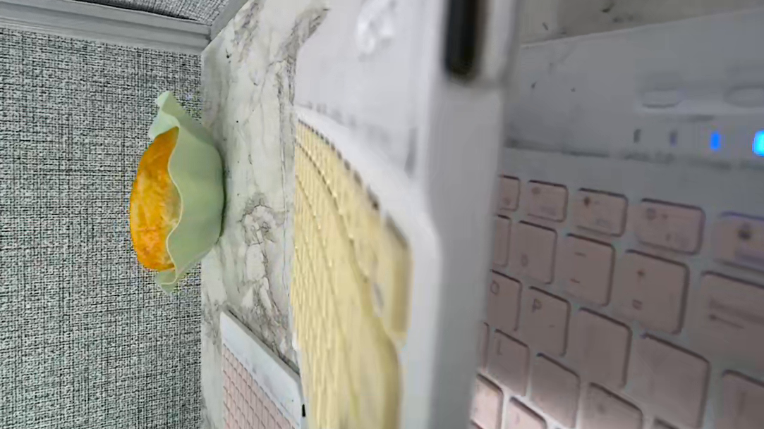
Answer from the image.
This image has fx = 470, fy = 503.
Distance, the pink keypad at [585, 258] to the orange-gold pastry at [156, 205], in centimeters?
48.2 cm

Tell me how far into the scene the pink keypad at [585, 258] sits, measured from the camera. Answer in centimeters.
12.0 cm

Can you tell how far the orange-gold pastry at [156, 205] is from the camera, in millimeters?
510 mm

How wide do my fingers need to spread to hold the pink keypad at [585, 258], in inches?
0.5 in

